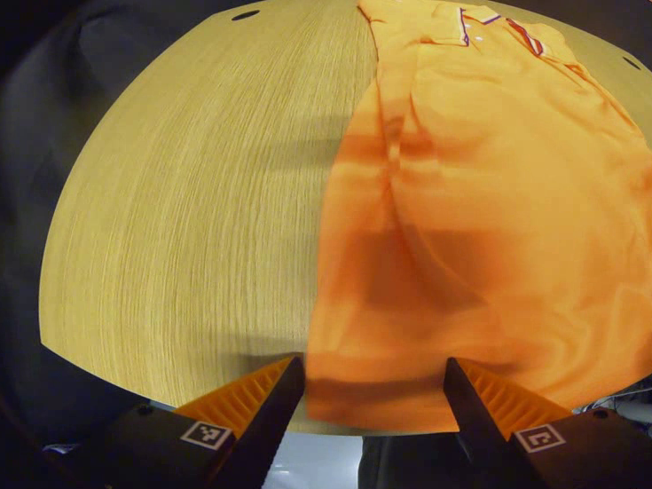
Between the orange polo shirt at (498, 220) and the wooden table at (188, 220), the one that comes first in depth is the orange polo shirt.
The camera is separated from point (219, 298) by 16.0 centimeters.
From the lens, point (591, 383) is about 9.7 centimeters away.
